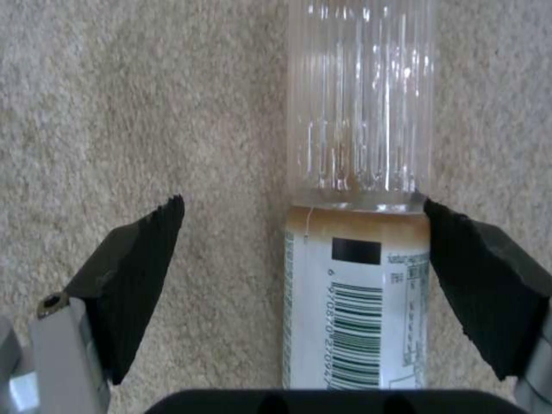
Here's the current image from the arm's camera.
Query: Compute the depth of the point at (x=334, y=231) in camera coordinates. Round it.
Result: Estimated at 3 inches.
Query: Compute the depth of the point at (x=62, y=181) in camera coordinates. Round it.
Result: Estimated at 5 inches.
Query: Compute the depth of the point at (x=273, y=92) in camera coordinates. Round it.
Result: Estimated at 5 inches.
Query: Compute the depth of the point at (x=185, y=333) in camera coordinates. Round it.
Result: Estimated at 5 inches.
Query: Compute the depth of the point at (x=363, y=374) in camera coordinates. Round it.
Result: Estimated at 3 inches.
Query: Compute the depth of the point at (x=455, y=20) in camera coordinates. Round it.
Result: Estimated at 5 inches.
